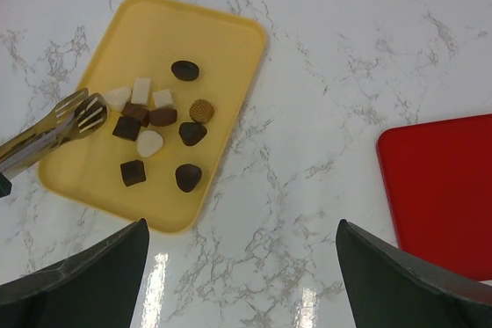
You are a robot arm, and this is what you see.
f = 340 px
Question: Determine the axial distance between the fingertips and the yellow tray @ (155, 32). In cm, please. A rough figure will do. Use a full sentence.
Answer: Along the gripper's pointing direction, the yellow tray @ (155, 32) lies ahead of the fingertips by 39 cm.

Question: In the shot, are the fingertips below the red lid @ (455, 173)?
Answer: Yes.

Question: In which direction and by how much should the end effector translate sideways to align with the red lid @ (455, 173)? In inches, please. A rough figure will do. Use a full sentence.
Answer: To line the gripper up with the red lid @ (455, 173), it needs to move 10 in right.

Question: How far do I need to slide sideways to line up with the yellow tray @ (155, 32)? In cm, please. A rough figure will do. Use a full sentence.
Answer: Centering the tool tip on the yellow tray @ (155, 32) calls for a sideways translation of 12 cm left.

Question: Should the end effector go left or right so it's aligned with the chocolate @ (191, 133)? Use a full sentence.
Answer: In the photo, the chocolate @ (191, 133) is found to the left of the gripper.

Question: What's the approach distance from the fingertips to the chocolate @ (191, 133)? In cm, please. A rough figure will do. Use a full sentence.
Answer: Moving straight along its axis, the tool tip reaches the level of the chocolate @ (191, 133) after 24 cm.

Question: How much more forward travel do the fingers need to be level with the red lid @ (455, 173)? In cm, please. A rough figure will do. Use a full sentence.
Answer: In the pointing direction, the distance still to close between the jaws and the red lid @ (455, 173) is 18 cm.

